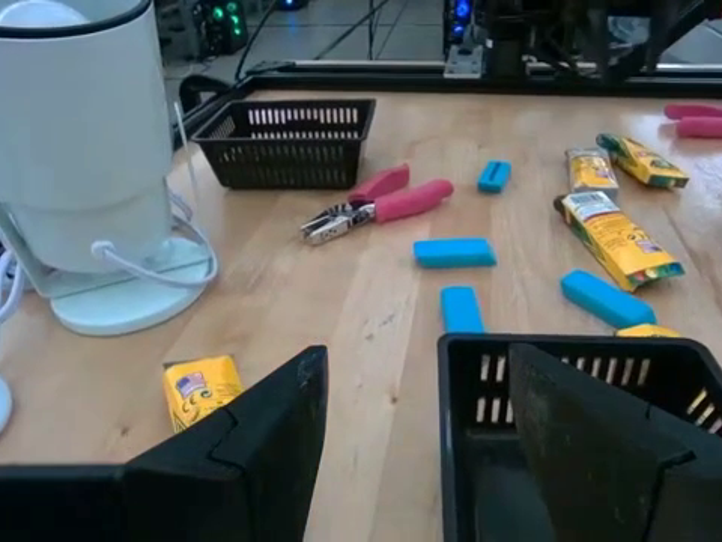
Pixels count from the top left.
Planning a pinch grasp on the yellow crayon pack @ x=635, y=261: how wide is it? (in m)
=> 0.039 metres
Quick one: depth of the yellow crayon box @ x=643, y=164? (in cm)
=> 45.0 centimetres
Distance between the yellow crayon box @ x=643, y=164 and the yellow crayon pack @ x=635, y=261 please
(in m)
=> 0.177 metres
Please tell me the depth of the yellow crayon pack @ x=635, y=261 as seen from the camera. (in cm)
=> 32.2 centimetres
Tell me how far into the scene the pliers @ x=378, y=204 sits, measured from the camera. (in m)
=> 0.411 metres
